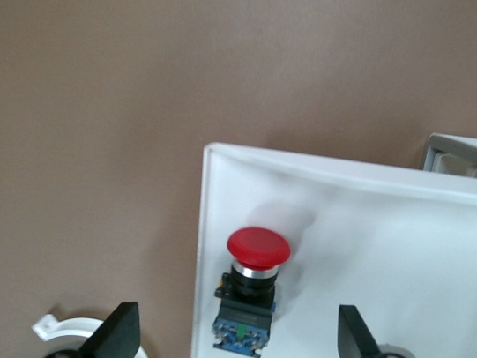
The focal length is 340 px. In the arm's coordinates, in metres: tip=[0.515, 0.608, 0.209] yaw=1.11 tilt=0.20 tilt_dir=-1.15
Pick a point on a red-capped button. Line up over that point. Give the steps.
Red-capped button: at (258, 249)
Where the gripper would land: (253, 272)
Error right in the image ≈ 0.003 m
Error up in the image ≈ 0.013 m
Image right, in the arm's axes = (cos(yaw), sin(yaw)) = (cos(1.11), sin(1.11)) = (0.445, 0.896)
Image up, in the arm's axes = (-sin(yaw), cos(yaw)) = (-0.896, 0.445)
Move = error right * image right + error up * image up = 0.003 * (0.445, 0.896) + 0.013 * (-0.896, 0.445) = (-0.010, 0.008) m
New position = tip + move = (0.515, 0.608) + (-0.010, 0.008) = (0.505, 0.616) m
Distance to move = sqrt((-0.010)^2 + 0.008^2) = 0.013 m
Lined up before moving (within 0.02 m)? 0.013 < 0.02, so yes
